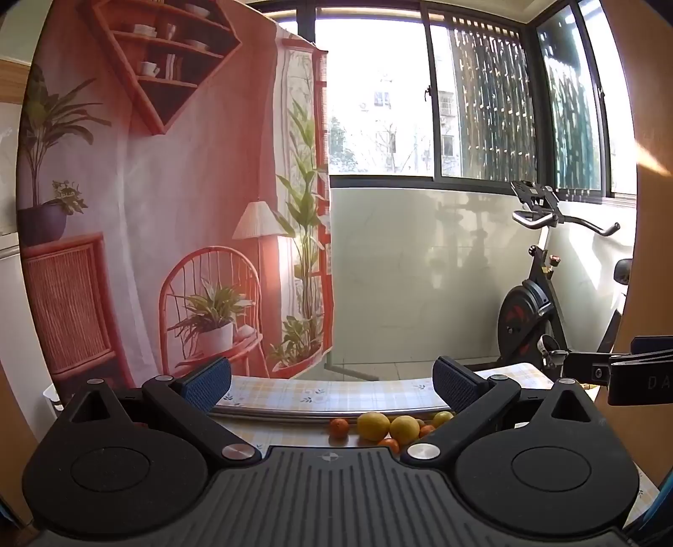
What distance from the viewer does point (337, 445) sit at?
20.45 inches

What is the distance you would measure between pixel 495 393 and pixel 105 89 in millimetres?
864

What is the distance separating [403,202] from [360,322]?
0.67 meters

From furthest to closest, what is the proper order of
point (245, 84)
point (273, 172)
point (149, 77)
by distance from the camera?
point (273, 172)
point (245, 84)
point (149, 77)

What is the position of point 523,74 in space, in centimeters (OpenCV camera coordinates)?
(124.3, -133.2, 150.0)

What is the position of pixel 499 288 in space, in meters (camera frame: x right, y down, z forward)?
(0.947, 0.077, 1.654)

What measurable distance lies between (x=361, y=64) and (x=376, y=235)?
1.01 meters

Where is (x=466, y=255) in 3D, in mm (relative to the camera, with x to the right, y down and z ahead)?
(708, -104, 1622)

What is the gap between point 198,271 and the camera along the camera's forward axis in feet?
2.76

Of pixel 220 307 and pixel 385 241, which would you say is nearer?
pixel 220 307

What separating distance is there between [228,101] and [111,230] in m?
0.53

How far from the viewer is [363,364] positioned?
1731mm

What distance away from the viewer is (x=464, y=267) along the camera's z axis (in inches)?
64.39

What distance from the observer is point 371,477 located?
5.3 centimetres

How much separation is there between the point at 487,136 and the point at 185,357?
76.71 inches

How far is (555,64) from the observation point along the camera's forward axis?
126.3 cm

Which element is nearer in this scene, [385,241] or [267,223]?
[267,223]

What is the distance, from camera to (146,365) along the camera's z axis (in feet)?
2.30

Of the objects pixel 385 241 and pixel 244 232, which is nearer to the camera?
pixel 244 232

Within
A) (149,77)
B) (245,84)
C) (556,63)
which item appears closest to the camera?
(149,77)

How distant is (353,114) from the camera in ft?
5.16

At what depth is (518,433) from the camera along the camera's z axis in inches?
2.35

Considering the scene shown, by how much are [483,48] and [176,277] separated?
2157 millimetres
